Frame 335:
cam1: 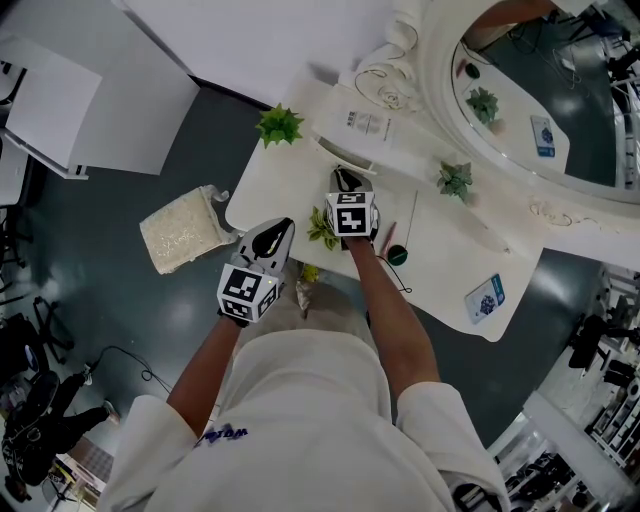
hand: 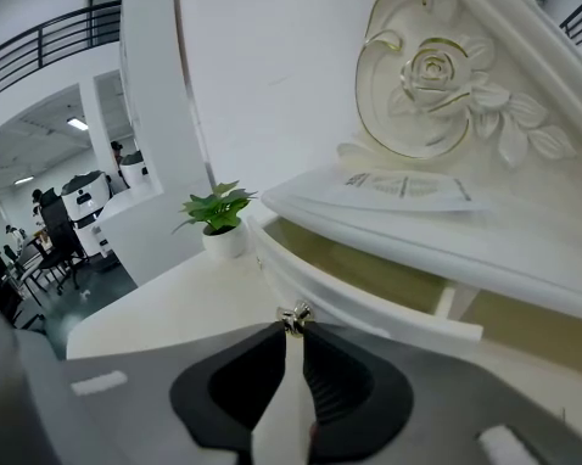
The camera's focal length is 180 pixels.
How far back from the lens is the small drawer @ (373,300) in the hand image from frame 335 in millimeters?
87

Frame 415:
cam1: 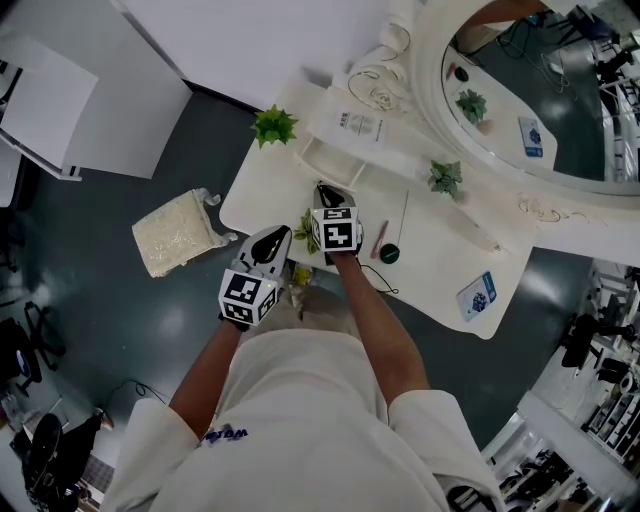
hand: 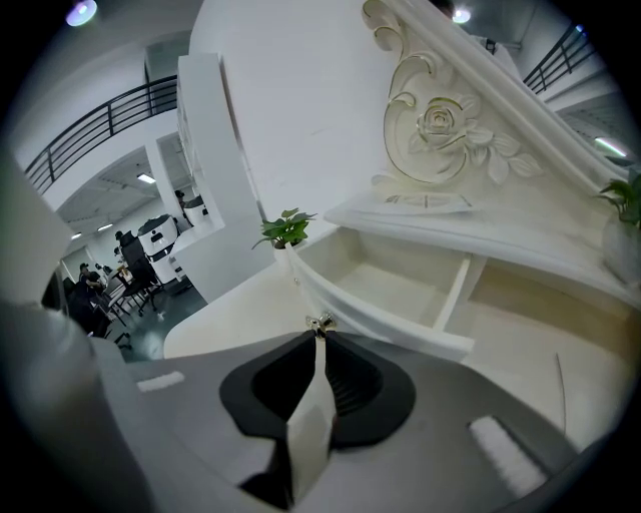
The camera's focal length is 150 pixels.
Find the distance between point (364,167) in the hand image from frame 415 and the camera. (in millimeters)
311

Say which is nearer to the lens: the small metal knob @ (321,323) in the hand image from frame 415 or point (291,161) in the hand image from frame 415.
small metal knob @ (321,323) in the hand image from frame 415

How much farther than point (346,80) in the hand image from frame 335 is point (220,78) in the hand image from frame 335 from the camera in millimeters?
253

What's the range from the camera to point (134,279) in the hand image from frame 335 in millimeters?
776

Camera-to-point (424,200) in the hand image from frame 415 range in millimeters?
148

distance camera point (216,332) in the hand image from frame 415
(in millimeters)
166

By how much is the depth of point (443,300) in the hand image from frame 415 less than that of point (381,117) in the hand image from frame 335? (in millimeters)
26

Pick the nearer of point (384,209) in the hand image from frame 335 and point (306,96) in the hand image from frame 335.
point (384,209) in the hand image from frame 335

